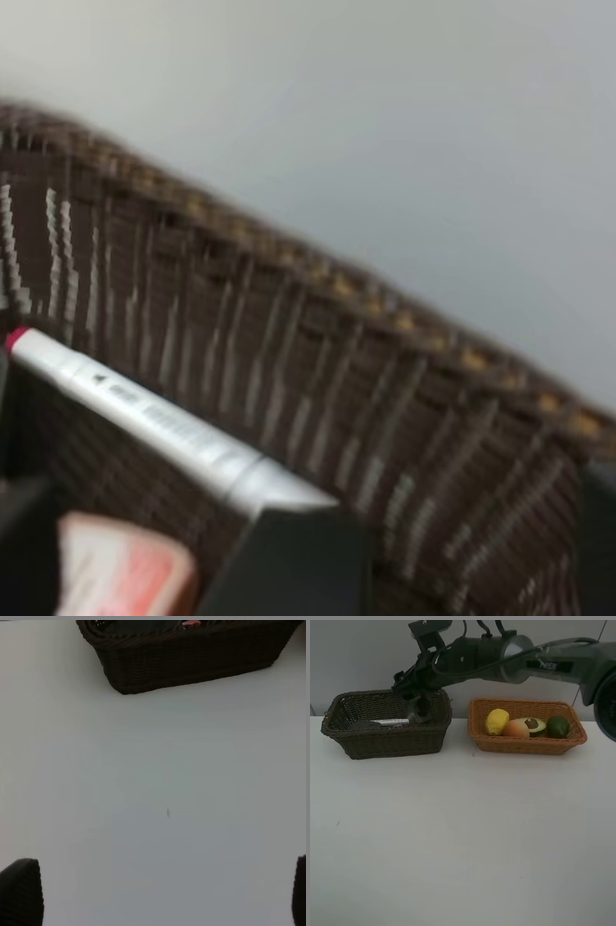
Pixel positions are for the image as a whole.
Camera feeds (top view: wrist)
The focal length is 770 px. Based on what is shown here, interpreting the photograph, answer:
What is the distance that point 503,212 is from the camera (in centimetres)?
28.5

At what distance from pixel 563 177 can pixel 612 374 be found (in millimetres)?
88

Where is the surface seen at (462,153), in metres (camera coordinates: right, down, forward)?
(0.055, -0.055, 0.278)

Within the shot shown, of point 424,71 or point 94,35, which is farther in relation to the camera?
point 94,35

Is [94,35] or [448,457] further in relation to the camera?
[94,35]

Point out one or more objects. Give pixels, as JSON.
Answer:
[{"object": "dark pump bottle", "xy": [288, 565]}, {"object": "white marker", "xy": [141, 413]}]

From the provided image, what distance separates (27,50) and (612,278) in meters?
0.28

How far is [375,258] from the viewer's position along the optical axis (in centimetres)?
33.4

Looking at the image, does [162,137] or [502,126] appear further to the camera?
[162,137]

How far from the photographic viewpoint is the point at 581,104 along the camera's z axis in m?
0.25

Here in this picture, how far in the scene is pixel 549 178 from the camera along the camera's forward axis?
26.7cm

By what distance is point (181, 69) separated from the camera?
0.32 m

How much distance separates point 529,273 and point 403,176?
0.199 feet

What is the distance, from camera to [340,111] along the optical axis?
294 millimetres

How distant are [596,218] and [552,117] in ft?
0.13

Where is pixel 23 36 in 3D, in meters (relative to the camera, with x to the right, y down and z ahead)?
(-0.132, -0.126, 0.361)

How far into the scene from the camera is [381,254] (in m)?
0.33

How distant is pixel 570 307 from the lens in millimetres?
297
